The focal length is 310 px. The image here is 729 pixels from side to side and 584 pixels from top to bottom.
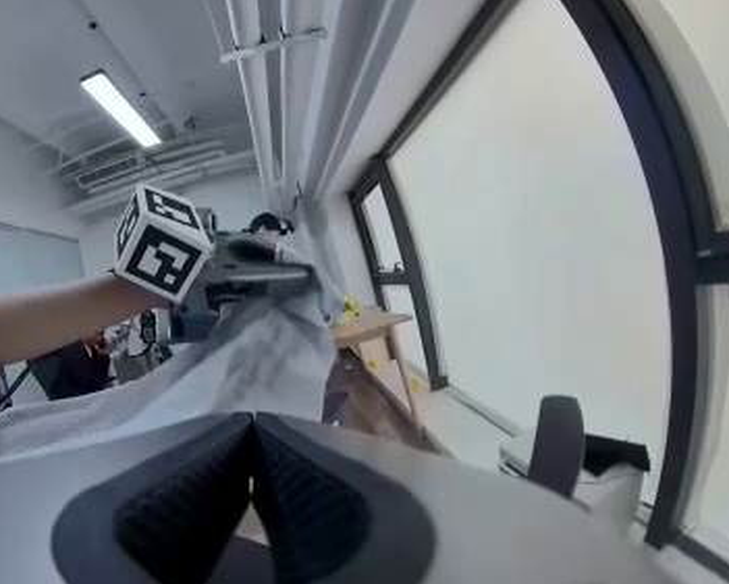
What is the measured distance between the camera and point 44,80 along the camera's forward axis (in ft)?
4.50

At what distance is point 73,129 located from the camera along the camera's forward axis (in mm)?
1925

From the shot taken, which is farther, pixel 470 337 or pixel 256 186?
pixel 256 186

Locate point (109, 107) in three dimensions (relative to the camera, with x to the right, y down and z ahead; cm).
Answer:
(-183.0, -142.0, 157.2)

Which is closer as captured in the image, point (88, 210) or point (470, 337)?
point (470, 337)

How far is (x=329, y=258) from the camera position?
124.79 inches

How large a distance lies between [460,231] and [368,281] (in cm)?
138.9

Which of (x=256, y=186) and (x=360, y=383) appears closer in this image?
(x=360, y=383)

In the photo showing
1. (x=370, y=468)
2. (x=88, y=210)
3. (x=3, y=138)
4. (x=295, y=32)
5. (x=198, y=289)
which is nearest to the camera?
(x=370, y=468)

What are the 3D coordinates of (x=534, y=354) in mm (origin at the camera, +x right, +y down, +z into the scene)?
(732, 266, 1366)

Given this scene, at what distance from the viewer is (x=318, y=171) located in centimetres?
265.2

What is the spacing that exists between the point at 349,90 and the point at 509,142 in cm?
85.3

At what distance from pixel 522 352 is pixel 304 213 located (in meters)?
2.71

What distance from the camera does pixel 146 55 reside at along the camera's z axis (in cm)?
172.1

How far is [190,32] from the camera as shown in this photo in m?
1.75

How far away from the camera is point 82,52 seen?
1394mm

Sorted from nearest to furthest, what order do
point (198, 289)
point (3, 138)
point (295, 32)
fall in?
point (198, 289), point (295, 32), point (3, 138)

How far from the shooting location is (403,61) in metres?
1.06

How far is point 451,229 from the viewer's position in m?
1.72

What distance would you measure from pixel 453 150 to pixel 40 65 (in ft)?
10.42

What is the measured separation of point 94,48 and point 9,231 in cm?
202.4

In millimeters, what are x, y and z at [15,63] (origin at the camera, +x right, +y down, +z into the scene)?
(-2574, -1835, 1037)

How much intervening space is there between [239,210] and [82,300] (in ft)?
12.40
